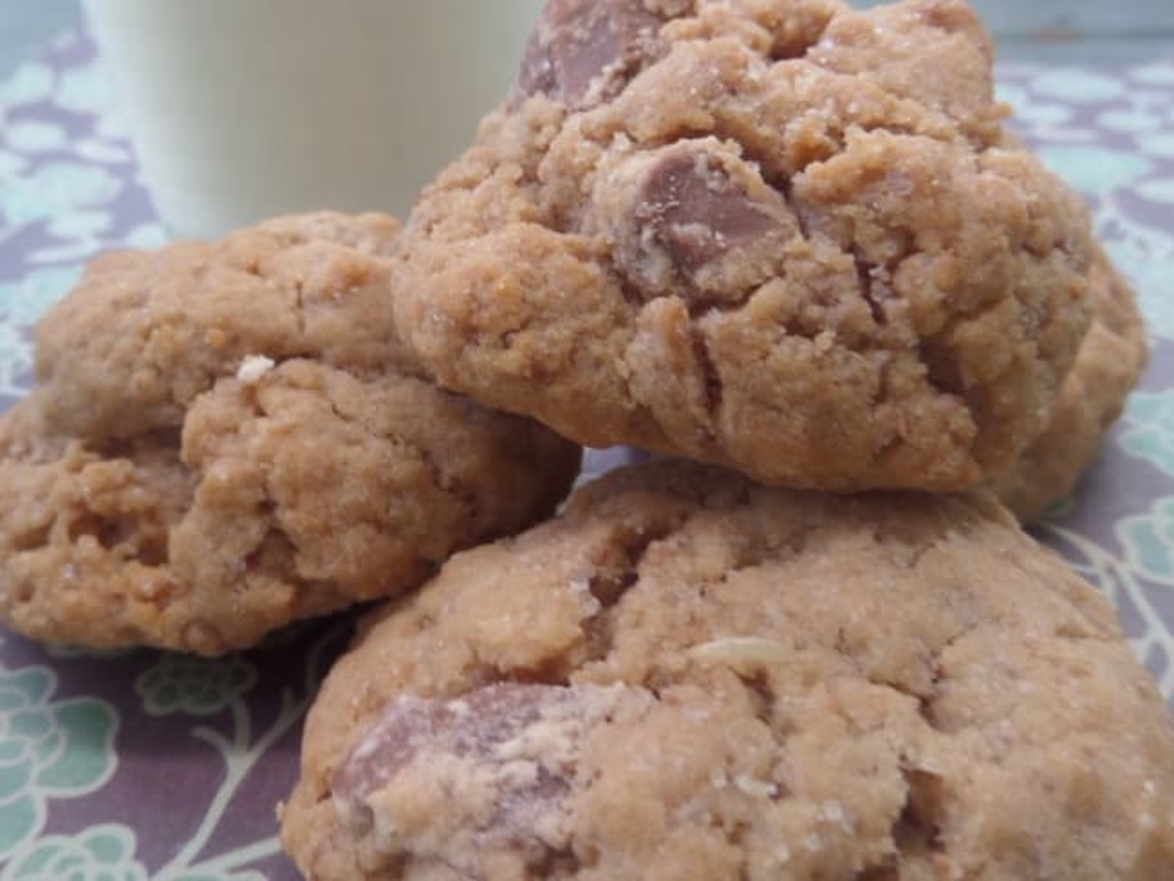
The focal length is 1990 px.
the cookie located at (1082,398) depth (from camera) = 186 millimeters
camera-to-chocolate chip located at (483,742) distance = 138 millimeters
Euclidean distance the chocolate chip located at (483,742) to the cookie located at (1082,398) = 77 millimeters
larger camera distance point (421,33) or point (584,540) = point (421,33)
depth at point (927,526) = 152 millimeters
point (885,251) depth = 144 millimeters
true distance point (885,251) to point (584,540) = 32 millimeters
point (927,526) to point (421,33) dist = 96 millimeters
